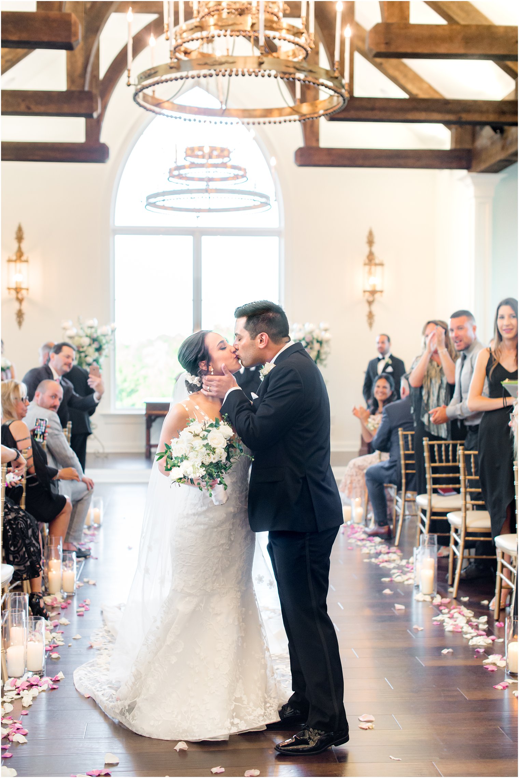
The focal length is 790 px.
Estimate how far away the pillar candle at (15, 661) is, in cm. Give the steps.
Opposite edges: (16, 645), (16, 677)
Physical size ≈ 15.7 cm
Apparent size = 677 - 645 = 32 px
Depth = focal length * physical size / apparent size = 790 * 15.7 / 32 = 387.6 cm
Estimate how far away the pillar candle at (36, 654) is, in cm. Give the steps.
Opposite edges: (35, 641), (35, 672)
Physical size ≈ 15.2 cm
Apparent size = 672 - 641 = 31 px
Depth = focal length * physical size / apparent size = 790 * 15.2 / 31 = 387.4 cm
